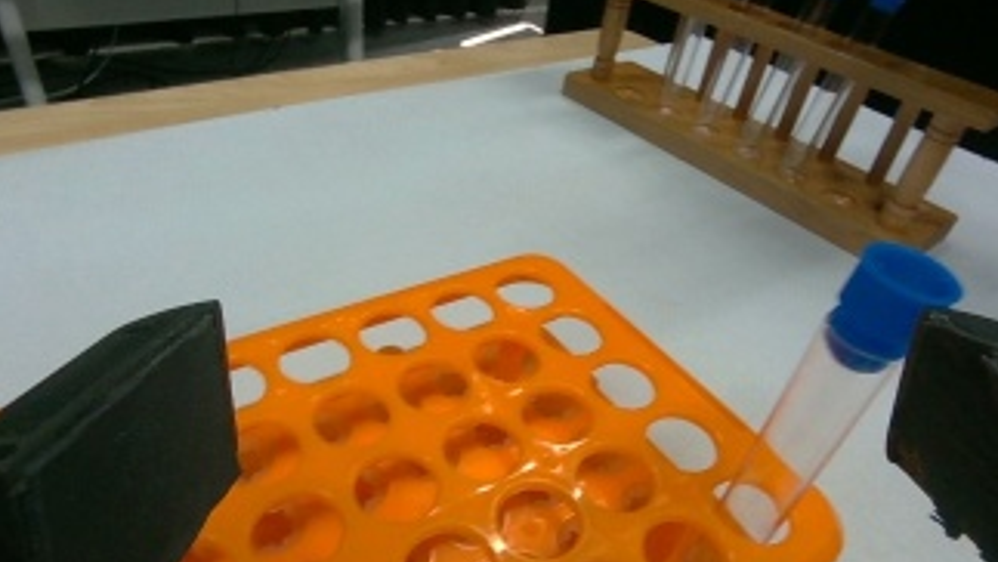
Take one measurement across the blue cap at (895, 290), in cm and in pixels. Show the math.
Real span ≈ 1.9 cm
Endpoints: (848, 341), (927, 258)
Span in pixels = √((927 - 848)² + (341 - 258)²) = 115 px
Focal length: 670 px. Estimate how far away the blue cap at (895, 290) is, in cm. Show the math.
Depth = focal length · real span / span in pixels = 670 · 1.9 / 115 = 11.1 cm
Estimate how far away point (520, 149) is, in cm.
38.8
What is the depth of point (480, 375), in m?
0.18
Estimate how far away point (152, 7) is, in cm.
150.2
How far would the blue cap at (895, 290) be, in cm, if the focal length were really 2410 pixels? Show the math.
Depth = focal length · real span / span in pixels = 2410 · 1.9 / 115 = 39.8 cm
